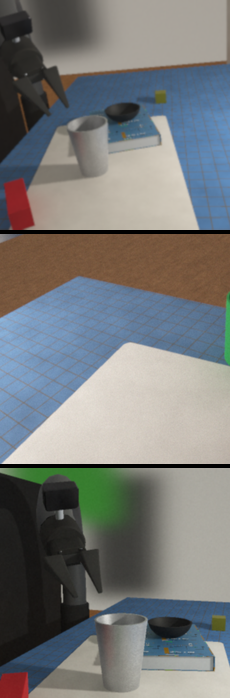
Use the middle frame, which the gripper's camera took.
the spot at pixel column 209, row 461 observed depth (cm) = 31
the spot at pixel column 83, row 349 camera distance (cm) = 51
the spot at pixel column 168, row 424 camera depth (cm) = 35
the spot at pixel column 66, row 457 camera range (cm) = 34
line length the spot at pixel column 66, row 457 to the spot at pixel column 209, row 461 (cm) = 15
